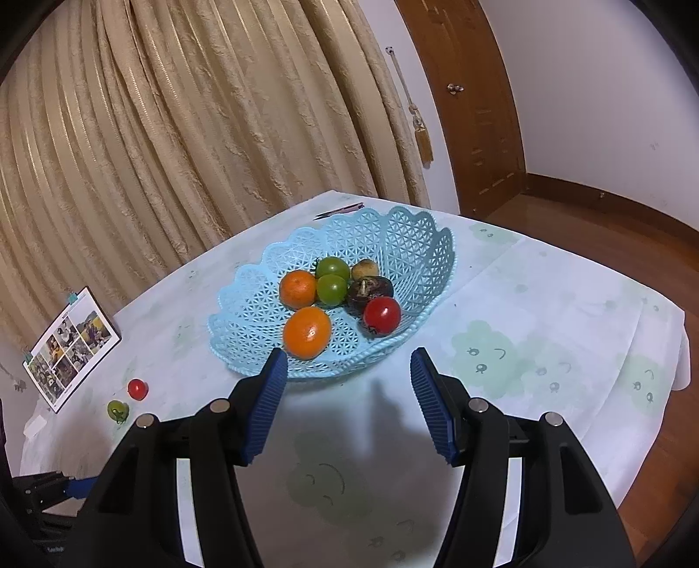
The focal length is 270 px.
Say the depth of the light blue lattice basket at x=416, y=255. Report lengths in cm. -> 24.0
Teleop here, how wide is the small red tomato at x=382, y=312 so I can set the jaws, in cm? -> 2.9
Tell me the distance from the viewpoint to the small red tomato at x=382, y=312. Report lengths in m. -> 0.194
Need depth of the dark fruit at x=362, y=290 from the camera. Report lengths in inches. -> 8.6
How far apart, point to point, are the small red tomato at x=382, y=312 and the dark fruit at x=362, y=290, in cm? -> 3.2
